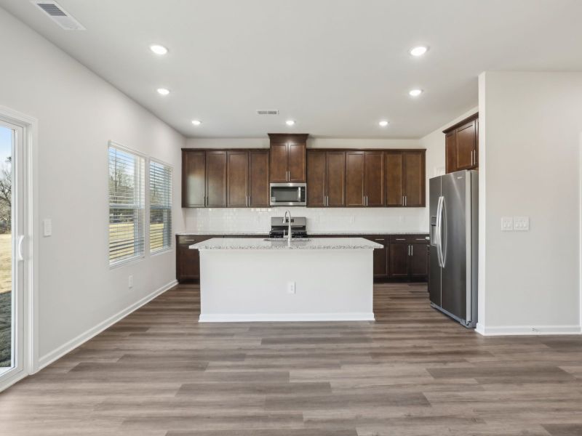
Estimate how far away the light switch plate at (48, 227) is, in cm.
259.7
